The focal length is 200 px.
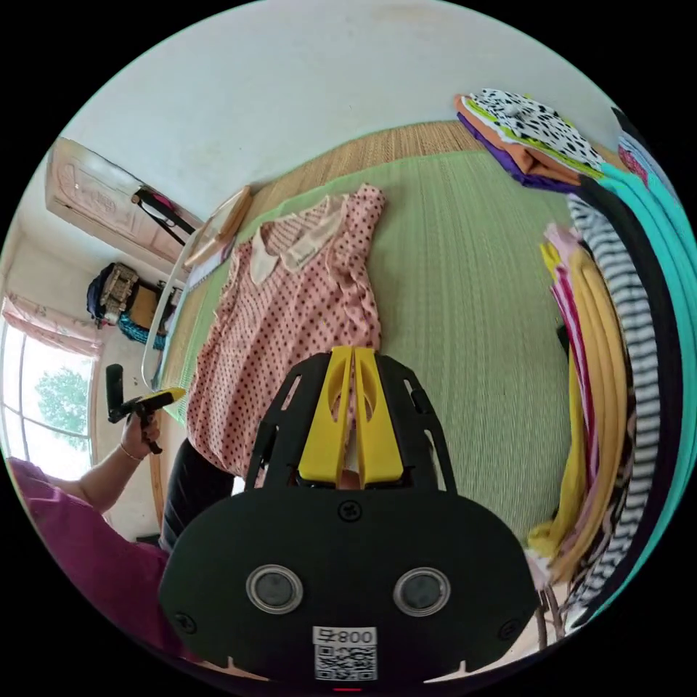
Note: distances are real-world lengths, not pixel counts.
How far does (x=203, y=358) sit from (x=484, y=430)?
0.618 metres

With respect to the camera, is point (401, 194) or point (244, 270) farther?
point (244, 270)

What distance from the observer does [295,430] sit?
0.071 m

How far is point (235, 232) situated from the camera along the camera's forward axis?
650 millimetres

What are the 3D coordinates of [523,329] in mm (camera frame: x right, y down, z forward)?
(202, -30, 189)

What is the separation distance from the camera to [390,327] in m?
0.271

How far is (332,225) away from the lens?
38.5 centimetres

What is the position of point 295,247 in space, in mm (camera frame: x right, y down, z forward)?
(-128, -243, 417)

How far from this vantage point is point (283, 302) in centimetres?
39.0

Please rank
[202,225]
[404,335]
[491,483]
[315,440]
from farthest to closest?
[202,225] → [404,335] → [491,483] → [315,440]

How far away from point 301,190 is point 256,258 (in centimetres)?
26.9

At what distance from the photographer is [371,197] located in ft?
1.080

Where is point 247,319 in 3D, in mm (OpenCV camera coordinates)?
(-242, -80, 435)

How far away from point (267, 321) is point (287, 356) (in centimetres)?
10.2

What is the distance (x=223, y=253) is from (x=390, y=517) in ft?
2.860

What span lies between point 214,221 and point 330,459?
117.3 centimetres

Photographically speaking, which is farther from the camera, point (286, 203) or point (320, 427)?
point (286, 203)

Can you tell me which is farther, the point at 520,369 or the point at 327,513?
the point at 520,369

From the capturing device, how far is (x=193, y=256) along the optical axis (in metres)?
0.681

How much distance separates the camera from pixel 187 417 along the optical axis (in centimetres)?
41.8

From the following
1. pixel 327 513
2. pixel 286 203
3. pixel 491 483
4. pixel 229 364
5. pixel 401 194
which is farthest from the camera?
pixel 286 203

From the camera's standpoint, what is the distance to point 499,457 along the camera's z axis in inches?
6.68

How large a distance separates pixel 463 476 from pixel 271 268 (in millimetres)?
536
